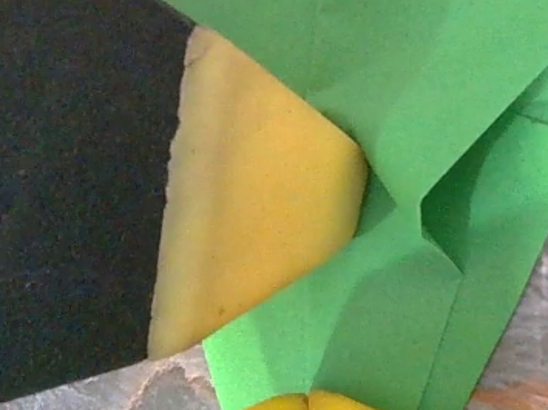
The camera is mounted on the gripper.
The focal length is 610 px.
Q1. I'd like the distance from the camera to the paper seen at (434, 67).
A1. about 8.5 cm

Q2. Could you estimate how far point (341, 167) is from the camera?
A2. about 8.0 cm

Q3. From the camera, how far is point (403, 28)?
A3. about 9.0 cm

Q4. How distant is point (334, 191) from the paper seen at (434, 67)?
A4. about 2.4 cm

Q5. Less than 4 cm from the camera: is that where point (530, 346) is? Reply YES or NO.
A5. NO

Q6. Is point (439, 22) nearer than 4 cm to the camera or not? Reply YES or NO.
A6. NO

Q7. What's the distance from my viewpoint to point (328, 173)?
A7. about 7.8 cm

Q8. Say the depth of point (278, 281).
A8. about 7.5 cm

